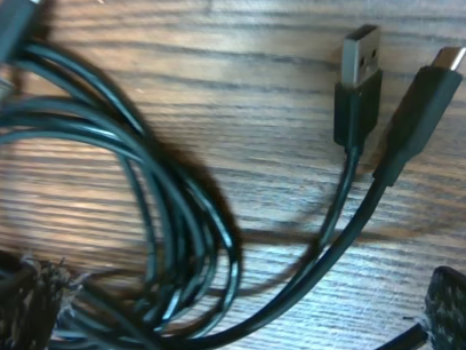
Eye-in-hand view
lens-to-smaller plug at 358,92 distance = 9.8 centimeters
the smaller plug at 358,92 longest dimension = 3.4 centimeters
